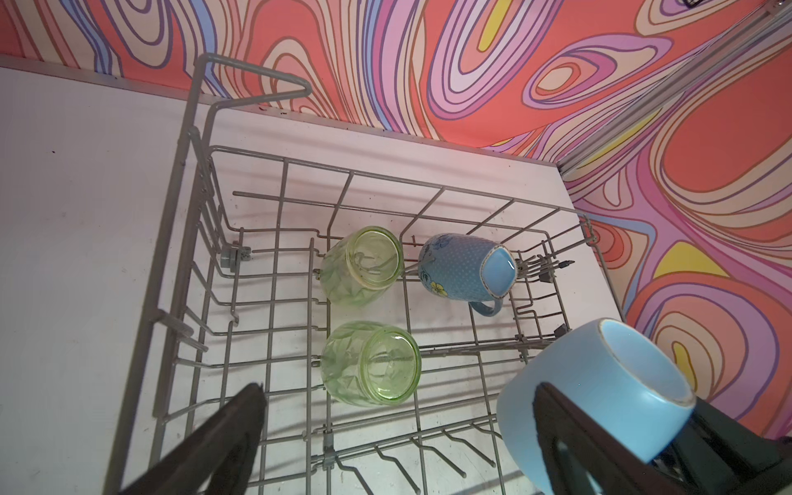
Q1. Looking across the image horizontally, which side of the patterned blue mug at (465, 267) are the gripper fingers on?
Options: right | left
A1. left

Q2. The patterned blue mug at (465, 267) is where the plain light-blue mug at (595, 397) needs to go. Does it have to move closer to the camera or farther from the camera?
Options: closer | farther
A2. farther

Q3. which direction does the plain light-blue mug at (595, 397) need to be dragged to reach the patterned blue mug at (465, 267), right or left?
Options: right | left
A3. left

